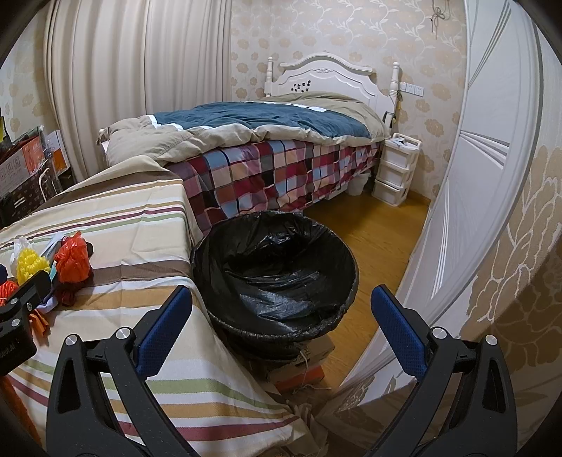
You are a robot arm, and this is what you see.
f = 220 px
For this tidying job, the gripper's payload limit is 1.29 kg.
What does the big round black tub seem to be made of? It seems to be made of plastic.
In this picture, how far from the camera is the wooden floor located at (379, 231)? ~4.5 feet
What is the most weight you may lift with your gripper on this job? 1.29 kg
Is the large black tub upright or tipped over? The tub is tipped on its side, with its opening facing you.
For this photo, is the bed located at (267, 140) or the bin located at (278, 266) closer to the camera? the bin
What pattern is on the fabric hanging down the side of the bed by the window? Plaid checks
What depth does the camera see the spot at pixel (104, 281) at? ~0.6 feet
